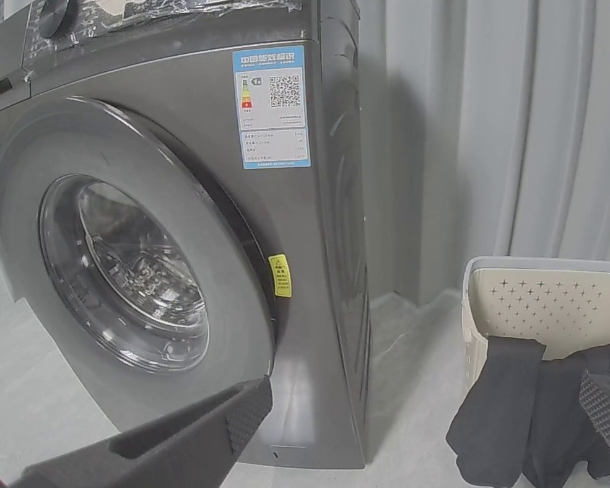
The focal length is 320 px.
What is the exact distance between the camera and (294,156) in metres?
0.305

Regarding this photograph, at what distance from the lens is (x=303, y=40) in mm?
256

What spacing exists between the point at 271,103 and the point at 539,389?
48.7 cm

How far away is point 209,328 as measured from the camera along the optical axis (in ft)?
1.322

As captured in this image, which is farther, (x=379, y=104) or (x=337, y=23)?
(x=379, y=104)

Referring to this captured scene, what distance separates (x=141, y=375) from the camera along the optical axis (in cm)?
54.4

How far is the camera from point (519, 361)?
34.2 centimetres

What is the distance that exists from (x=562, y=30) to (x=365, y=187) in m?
0.696

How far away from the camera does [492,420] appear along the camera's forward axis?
1.197ft

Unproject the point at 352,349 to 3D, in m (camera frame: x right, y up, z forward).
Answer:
(0.068, -0.165, 0.493)

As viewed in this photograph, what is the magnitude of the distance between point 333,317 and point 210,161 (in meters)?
0.220

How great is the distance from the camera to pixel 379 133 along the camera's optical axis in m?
0.821

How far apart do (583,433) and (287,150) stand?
1.915 ft

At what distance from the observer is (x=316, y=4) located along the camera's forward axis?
9.92 inches

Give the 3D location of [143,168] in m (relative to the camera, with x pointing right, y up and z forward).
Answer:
(-0.159, 0.068, 0.309)

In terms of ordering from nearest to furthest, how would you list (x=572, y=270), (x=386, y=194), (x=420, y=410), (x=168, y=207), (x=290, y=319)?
(x=168, y=207)
(x=290, y=319)
(x=572, y=270)
(x=420, y=410)
(x=386, y=194)

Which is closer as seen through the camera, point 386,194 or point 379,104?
point 379,104

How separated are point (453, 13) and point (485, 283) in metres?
0.666

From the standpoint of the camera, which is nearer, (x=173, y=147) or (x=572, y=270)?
(x=173, y=147)

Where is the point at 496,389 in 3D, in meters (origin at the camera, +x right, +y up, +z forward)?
(0.239, -0.202, 0.357)

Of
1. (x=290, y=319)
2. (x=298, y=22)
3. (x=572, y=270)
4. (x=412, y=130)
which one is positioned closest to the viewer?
(x=298, y=22)

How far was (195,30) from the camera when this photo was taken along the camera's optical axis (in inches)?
10.65

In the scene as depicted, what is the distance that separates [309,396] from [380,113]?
0.688 metres
